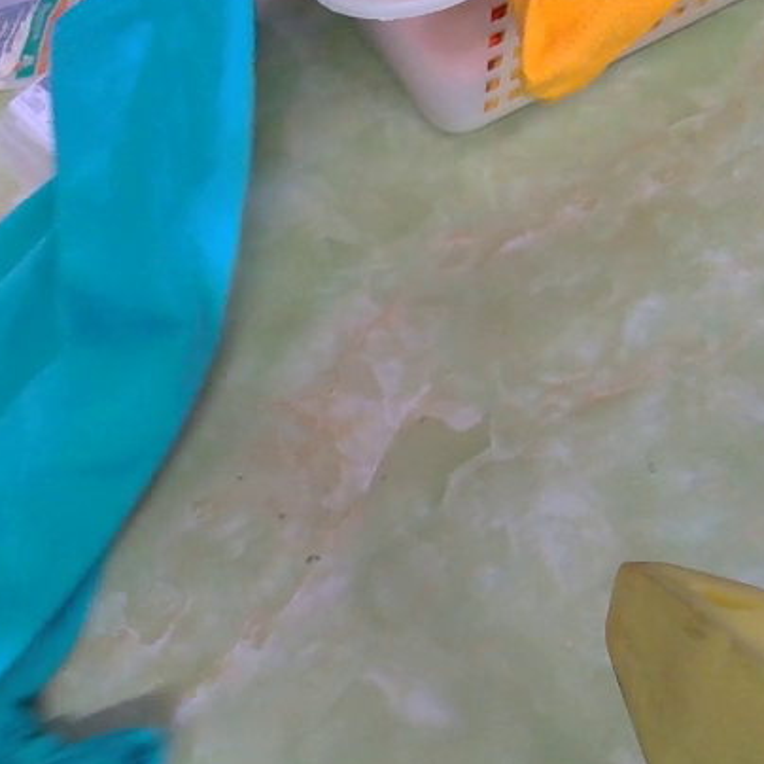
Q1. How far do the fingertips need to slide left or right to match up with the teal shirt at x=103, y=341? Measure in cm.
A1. Looks like 7.1 cm to the left.

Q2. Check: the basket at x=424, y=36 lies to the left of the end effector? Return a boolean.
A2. False

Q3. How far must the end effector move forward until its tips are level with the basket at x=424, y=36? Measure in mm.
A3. Approximately 207 mm.

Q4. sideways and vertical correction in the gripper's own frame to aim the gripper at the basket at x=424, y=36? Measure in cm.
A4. Move the gripper 5.0 cm to the right and 5.5 cm up.

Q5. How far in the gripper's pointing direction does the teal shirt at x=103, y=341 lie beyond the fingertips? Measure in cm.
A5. Around 19.4 cm to go.

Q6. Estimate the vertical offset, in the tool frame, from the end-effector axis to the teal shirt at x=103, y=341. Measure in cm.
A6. You'd move 5.8 cm down.

